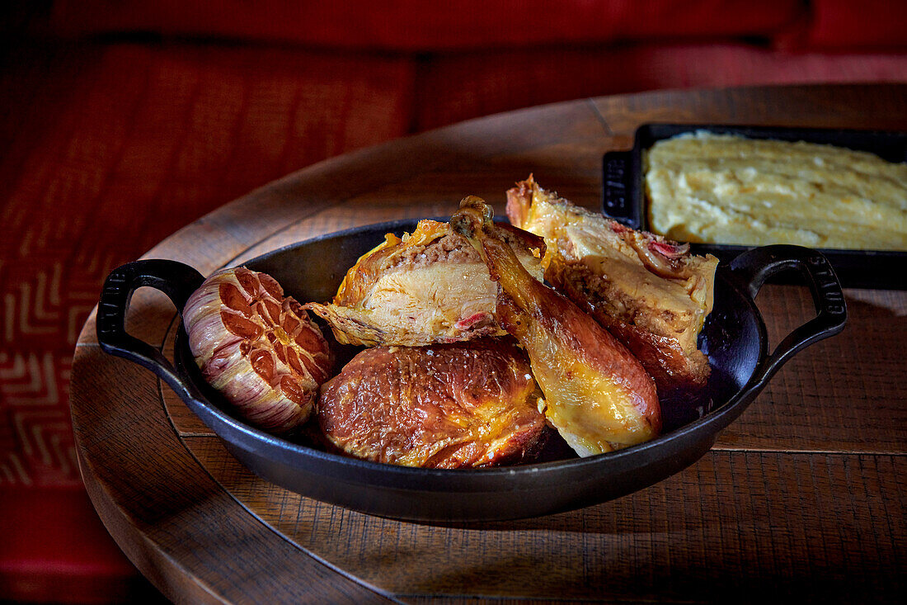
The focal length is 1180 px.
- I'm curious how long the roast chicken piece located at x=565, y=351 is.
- close to 11.2 centimetres
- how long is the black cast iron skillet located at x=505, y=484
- Looks like 28.2 centimetres.
